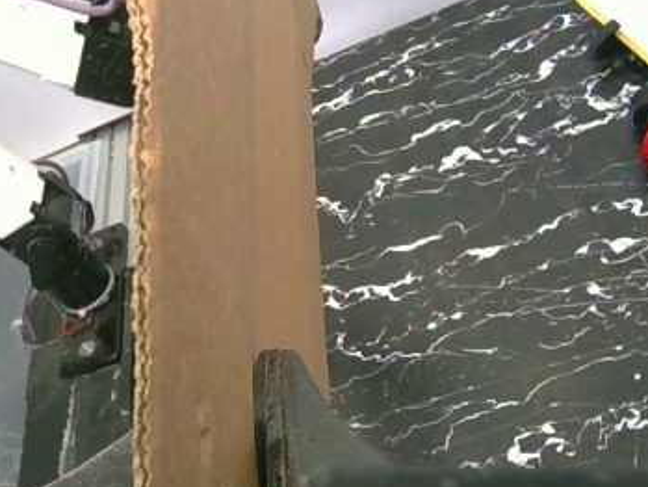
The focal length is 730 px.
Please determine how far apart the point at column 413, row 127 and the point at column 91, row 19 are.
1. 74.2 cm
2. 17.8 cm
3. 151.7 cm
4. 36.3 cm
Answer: 4. 36.3 cm
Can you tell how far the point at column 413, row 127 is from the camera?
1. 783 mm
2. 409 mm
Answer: 1. 783 mm
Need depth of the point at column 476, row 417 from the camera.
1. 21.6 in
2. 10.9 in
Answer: 1. 21.6 in
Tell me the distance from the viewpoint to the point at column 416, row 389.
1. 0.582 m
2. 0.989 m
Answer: 1. 0.582 m
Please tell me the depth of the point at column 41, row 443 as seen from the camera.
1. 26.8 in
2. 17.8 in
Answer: 1. 26.8 in
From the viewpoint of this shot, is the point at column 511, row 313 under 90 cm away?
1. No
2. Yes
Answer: 2. Yes
